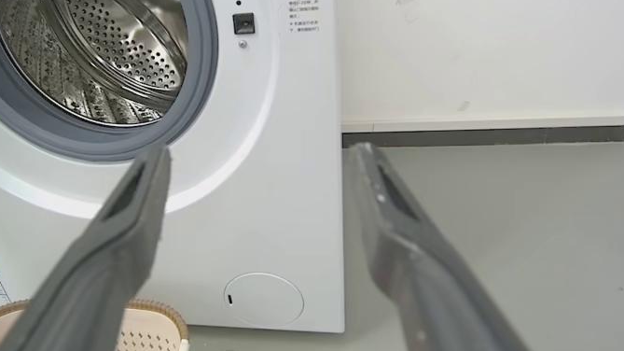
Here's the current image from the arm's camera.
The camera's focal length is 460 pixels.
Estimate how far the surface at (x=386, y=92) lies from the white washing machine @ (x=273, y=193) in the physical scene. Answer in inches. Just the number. 25.4
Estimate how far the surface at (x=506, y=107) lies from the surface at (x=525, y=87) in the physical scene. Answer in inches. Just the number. 2.4
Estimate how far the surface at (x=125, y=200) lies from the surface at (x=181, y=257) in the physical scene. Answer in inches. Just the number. 22.3
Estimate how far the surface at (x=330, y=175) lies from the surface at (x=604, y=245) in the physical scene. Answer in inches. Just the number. 23.9
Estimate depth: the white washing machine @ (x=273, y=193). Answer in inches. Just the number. 22.3
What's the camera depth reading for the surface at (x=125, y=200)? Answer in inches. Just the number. 3.7
